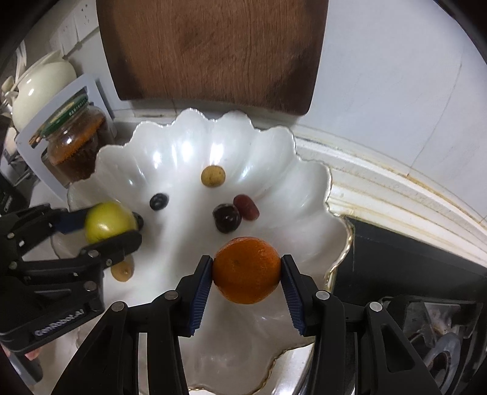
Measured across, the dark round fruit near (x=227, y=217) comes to 0.025 metres.
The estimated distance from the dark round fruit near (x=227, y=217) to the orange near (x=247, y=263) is 0.077 metres.
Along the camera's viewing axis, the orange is 0.103 metres out.
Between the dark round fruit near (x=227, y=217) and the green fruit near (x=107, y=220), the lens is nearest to the green fruit.
